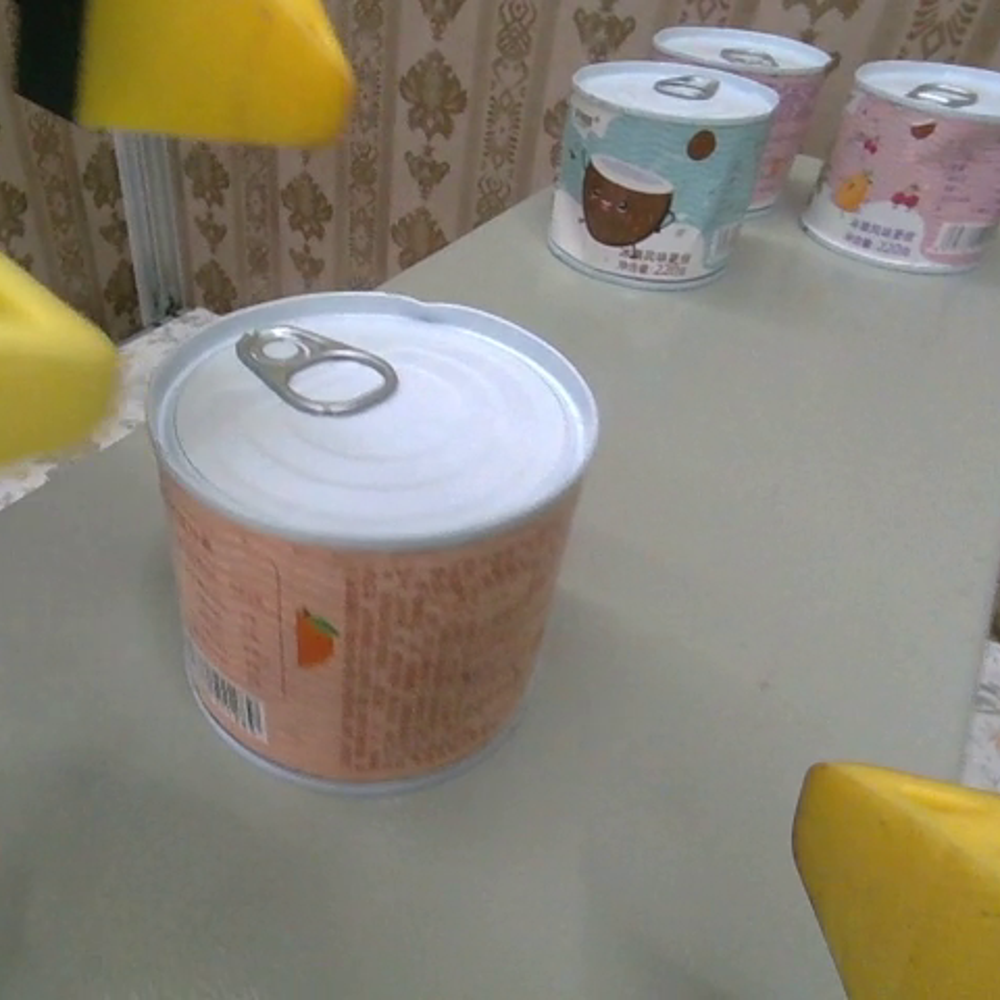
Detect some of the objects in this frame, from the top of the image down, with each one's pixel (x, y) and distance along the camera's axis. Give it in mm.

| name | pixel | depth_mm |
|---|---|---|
| pink tin can | [794, 69] | 327 |
| teal tin can | [661, 161] | 282 |
| orange tin can | [369, 498] | 119 |

